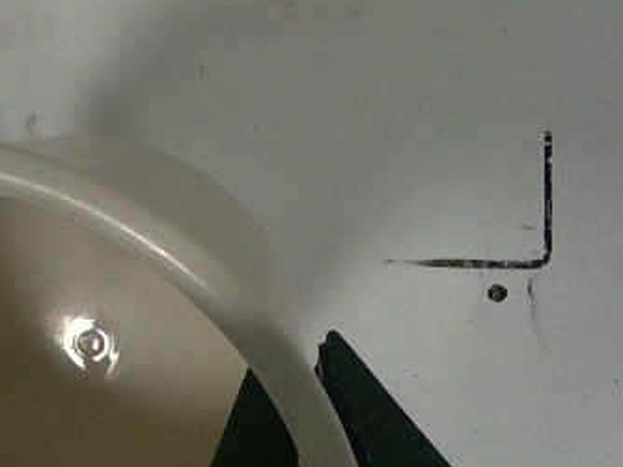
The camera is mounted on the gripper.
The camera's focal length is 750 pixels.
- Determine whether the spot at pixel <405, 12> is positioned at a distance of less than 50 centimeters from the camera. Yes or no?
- yes
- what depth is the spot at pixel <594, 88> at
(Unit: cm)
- roughly 20.3 centimeters
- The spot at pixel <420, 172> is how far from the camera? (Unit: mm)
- roughly 205 millimeters
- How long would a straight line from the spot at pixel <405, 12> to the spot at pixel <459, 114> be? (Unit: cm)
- roughly 3.2 centimeters
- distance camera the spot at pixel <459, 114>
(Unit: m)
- roughly 0.204 meters
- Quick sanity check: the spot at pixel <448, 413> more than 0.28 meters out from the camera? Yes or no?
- no
